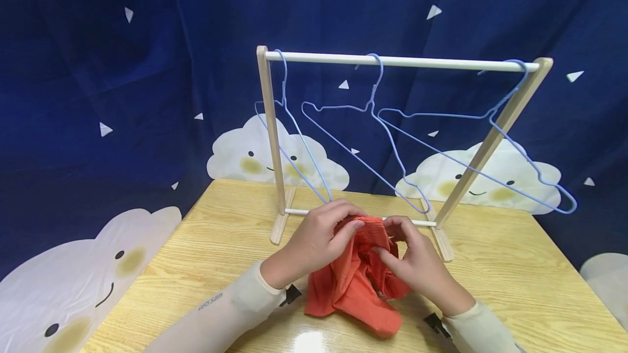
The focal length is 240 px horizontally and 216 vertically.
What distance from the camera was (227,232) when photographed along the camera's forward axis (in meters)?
0.617

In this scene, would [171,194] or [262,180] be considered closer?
[171,194]

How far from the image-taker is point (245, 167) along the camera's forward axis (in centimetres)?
74.4

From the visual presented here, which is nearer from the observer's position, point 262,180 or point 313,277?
point 313,277

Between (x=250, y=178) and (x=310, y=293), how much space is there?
17.30 inches

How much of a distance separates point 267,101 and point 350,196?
0.441 m

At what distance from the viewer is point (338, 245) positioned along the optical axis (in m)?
0.343

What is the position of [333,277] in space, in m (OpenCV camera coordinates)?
(0.045, 0.229, 0.477)

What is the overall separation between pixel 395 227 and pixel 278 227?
1.019 ft

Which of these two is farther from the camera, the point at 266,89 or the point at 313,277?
the point at 313,277

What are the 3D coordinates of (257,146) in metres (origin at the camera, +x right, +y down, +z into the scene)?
(-0.160, -0.100, 0.702)

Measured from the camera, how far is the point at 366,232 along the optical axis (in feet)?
1.296

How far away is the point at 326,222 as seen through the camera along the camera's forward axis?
33.2cm

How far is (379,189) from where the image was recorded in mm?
719

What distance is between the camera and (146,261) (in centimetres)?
53.1

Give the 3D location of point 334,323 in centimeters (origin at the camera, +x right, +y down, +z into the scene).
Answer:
(4.5, 31.5, 45.2)

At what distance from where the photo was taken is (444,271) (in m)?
0.373

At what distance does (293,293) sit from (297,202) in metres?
0.348

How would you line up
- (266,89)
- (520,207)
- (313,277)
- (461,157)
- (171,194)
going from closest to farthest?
(266,89) < (313,277) < (171,194) < (461,157) < (520,207)

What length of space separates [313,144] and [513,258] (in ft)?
1.941

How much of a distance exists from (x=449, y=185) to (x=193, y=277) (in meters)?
0.705

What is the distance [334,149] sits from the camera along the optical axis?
660mm

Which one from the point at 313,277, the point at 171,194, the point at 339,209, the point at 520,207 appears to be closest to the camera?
the point at 339,209
